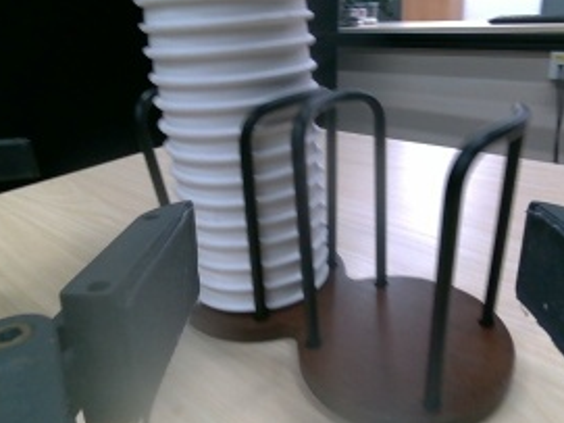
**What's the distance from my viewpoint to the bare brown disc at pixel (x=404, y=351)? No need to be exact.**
About 22 cm

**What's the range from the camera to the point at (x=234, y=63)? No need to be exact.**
About 21 cm

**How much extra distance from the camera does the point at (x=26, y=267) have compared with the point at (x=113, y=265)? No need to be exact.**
About 28 cm

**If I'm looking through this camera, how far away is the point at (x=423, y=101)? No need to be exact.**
About 159 cm

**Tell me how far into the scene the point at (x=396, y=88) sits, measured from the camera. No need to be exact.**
About 164 cm

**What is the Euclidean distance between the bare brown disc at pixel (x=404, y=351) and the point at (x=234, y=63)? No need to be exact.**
About 16 cm

